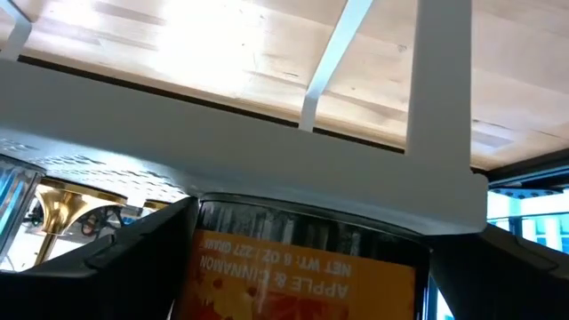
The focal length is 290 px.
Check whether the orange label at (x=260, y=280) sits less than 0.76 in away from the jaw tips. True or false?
False.
